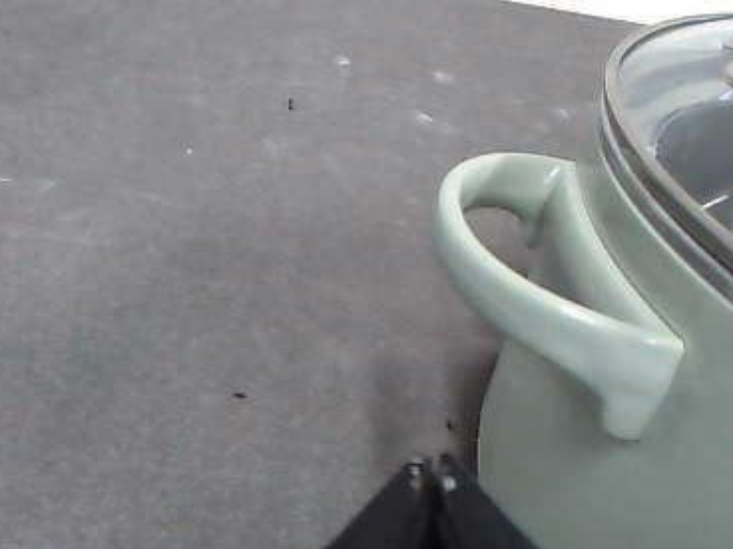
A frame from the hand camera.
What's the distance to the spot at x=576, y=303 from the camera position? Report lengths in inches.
7.4 in

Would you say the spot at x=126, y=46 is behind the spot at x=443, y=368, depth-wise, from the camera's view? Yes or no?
yes

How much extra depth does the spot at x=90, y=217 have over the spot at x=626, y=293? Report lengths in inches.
8.4 in

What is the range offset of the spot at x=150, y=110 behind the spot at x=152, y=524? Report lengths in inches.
8.5 in

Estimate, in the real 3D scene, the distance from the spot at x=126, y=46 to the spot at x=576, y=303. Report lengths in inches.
16.6 in

